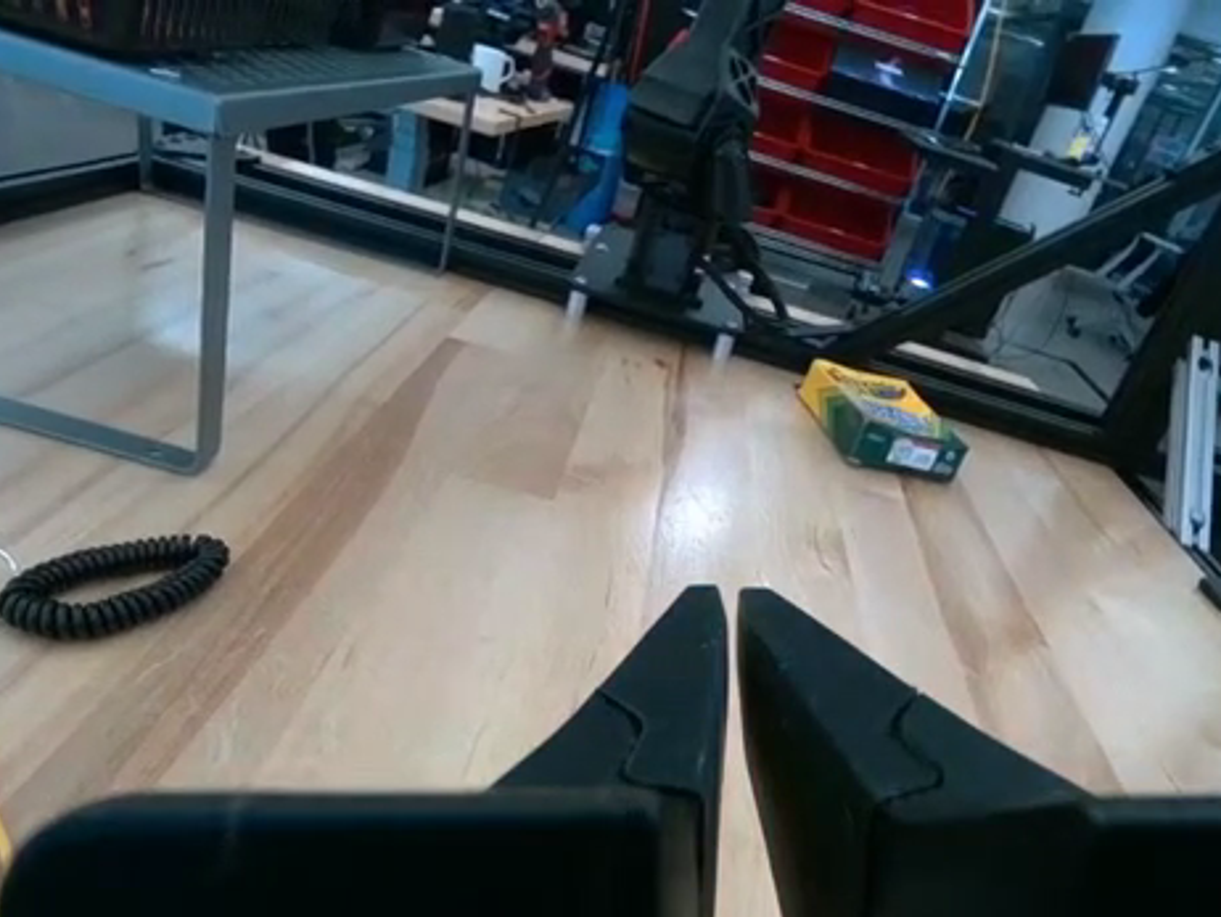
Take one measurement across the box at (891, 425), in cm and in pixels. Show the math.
Physical size ~ 10.4 cm
Edges: (804, 402), (965, 445)
Size in pixels = sqrt((965 - 804)**2 + (445 - 402)**2) = 167 px
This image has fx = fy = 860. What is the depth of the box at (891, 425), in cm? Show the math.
Distance = focal length * physical size / size in pixels = 860 * 10.4 / 167 = 53.6 cm
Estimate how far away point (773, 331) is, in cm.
61.8
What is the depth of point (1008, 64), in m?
3.579
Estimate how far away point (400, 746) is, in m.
0.239
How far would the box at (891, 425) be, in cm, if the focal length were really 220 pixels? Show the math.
Distance = focal length * physical size / size in pixels = 220 * 10.4 / 167 = 13.7 cm
